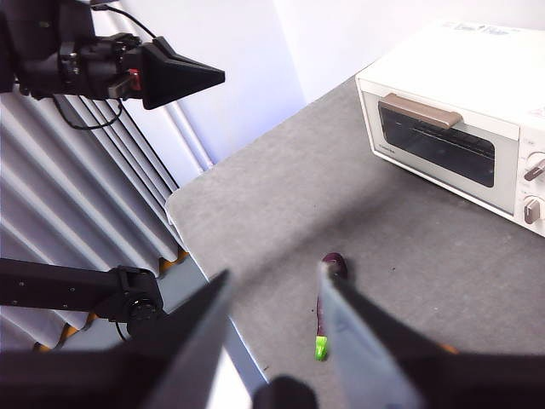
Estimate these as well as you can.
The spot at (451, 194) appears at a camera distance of 67 centimetres.
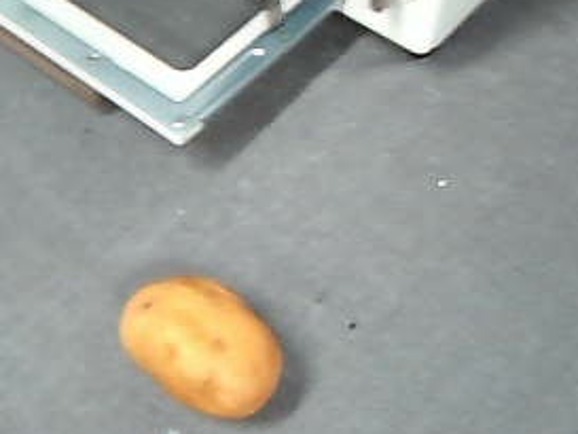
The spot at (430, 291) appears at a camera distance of 56 centimetres.
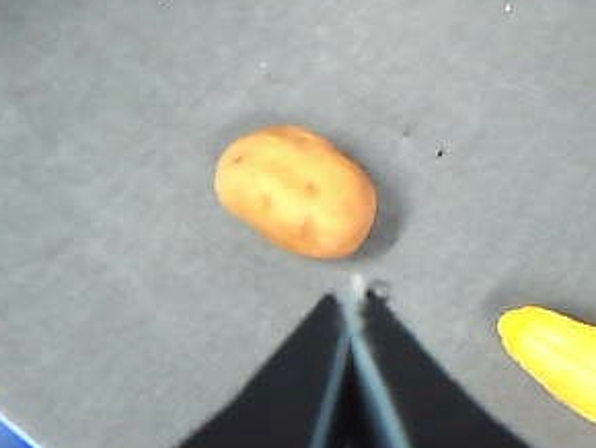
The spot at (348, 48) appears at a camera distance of 57 centimetres.
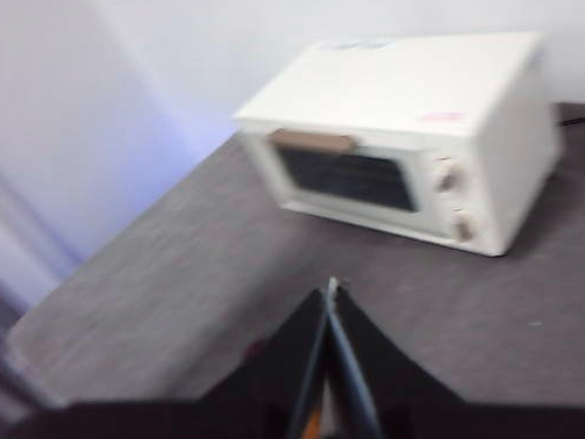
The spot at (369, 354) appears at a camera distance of 9 centimetres.
